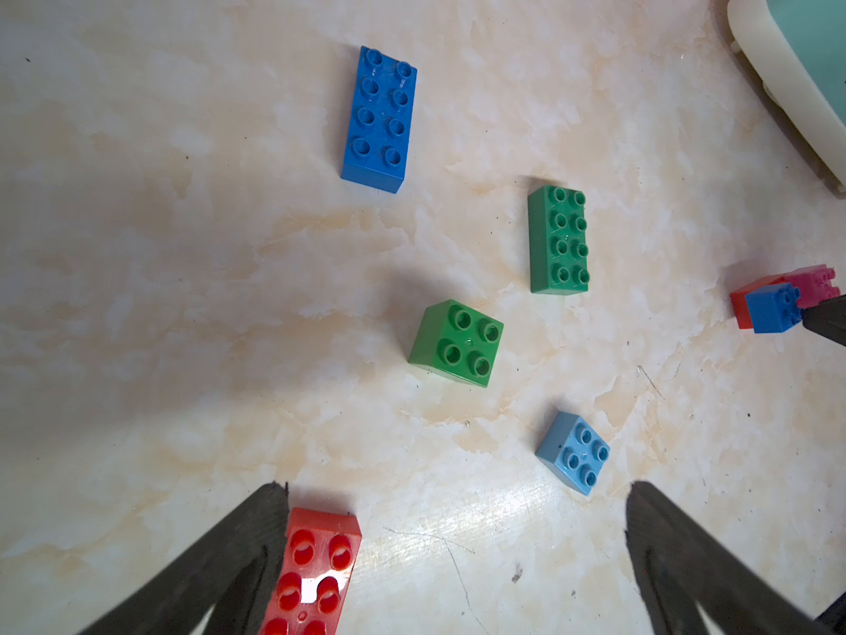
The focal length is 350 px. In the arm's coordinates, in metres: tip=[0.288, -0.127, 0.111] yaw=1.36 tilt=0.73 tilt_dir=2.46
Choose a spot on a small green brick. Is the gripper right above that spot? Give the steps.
Small green brick: pixel (457, 340)
Where the gripper would land: (379, 441)
Gap right in the image: about 0.028 m
Gap up in the image: about 0.048 m
Image right, in the arm's axes = (cos(yaw), sin(yaw)) = (cos(1.36), sin(1.36)) = (0.209, 0.978)
Image up, in the arm's axes = (-sin(yaw), cos(yaw)) = (-0.978, 0.209)
Move = gap right * image right + gap up * image up = 0.028 * (0.209, 0.978) + 0.048 * (-0.978, 0.209) = (-0.041, 0.037) m
Target = tip + move = (0.288, -0.127) + (-0.041, 0.037) = (0.247, -0.090) m
Length of the move = sqrt((-0.041)^2 + 0.037^2) = 0.055 m
Lined up (within 0.02 m)? 0.055 >= 0.02, so no
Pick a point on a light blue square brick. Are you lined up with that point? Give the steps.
Light blue square brick: pixel (573, 451)
Where the gripper would land: (379, 441)
Gap right in the image: about 0.109 m
Gap up in the image: about -0.009 m
Image right, in the arm's axes = (cos(yaw), sin(yaw)) = (cos(1.36), sin(1.36)) = (0.209, 0.978)
Image up, in the arm's axes = (-sin(yaw), cos(yaw)) = (-0.978, 0.209)
Move = gap right * image right + gap up * image up = 0.109 * (0.209, 0.978) + (-0.009) * (-0.978, 0.209) = (0.032, 0.105) m
Target = tip + move = (0.288, -0.127) + (0.032, 0.105) = (0.320, -0.022) m
Length of the move = sqrt(0.032^2 + 0.105^2) = 0.110 m
Lined up (within 0.02 m)? 0.110 >= 0.02, so no
